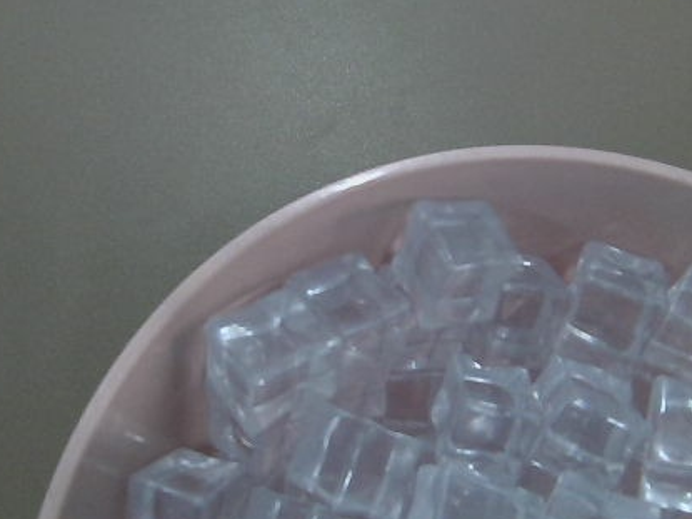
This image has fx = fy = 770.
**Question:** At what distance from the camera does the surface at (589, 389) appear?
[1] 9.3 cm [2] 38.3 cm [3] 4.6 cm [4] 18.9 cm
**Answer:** 4

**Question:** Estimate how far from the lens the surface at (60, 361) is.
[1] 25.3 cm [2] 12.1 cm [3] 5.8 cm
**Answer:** 1

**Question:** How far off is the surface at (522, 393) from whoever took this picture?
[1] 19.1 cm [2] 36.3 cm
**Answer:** 1

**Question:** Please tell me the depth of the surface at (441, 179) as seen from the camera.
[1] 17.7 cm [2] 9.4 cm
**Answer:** 1

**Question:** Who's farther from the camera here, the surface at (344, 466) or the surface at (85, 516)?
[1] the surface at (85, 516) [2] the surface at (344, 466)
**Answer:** 2

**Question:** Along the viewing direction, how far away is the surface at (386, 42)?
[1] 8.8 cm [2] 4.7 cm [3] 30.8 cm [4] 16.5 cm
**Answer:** 3

